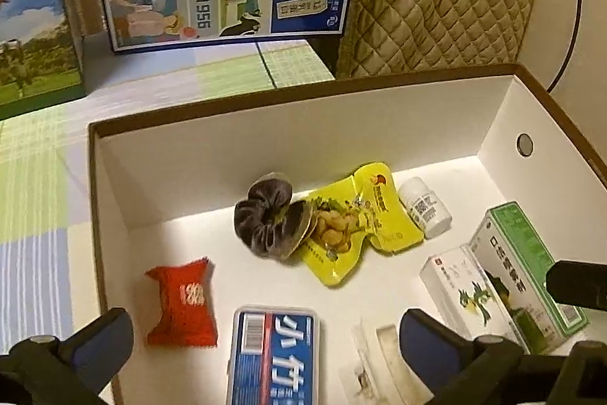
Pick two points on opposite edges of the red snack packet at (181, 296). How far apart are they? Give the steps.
Actual span ≈ 5.7 cm
Edges: (181, 265), (181, 347)
Span in the image = 347 - 265 = 82 px
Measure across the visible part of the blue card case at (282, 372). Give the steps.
Actual span ≈ 5.4 cm
Edges: (229, 372), (317, 372)
Span in the image = 317 - 229 = 88 px
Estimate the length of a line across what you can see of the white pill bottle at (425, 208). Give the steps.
Actual span ≈ 5.3 cm
Edges: (406, 180), (442, 233)
Span in the image = √((442 - 406)² + (233 - 180)²) = 64 px
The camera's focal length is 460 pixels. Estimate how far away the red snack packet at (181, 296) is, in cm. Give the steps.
Distance = focal length · actual span / span in the image = 460 · 5.7 / 82 = 32.0 cm
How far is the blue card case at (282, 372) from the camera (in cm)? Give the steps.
Distance = focal length · actual span / span in the image = 460 · 5.4 / 88 = 28.2 cm
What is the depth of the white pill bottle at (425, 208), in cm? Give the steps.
Distance = focal length · actual span / span in the image = 460 · 5.3 / 64 = 38.1 cm
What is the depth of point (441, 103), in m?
0.348
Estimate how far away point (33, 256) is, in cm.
34.4
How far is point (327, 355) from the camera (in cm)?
30.8
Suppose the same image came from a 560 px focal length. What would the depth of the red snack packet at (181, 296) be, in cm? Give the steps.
Distance = focal length · actual span / span in the image = 560 · 5.7 / 82 = 38.9 cm
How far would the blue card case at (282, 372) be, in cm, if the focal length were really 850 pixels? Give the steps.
Distance = focal length · actual span / span in the image = 850 · 5.4 / 88 = 52.2 cm
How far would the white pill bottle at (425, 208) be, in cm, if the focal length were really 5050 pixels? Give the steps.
Distance = focal length · actual span / span in the image = 5050 · 5.3 / 64 = 418.2 cm
